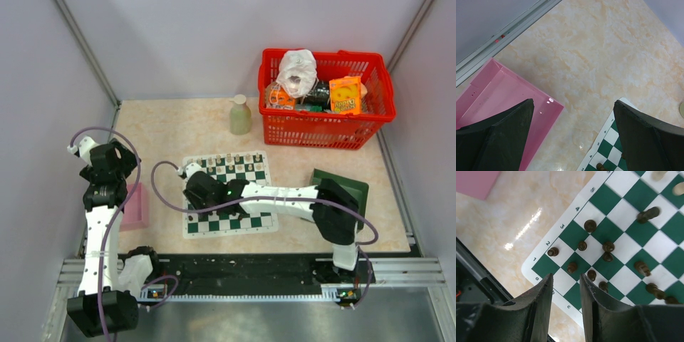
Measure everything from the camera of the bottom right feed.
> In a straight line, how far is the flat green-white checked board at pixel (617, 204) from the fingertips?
0.142 meters from the fingertips.
